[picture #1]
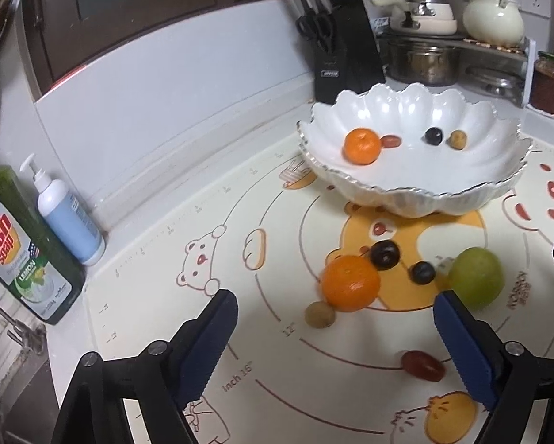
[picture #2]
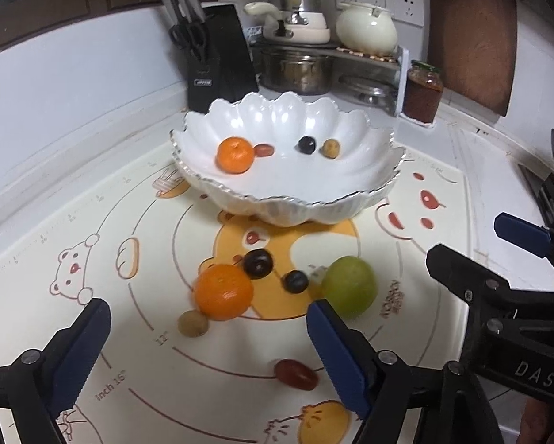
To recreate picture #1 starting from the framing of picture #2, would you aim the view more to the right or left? Left
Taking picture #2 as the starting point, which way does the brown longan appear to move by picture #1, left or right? Right
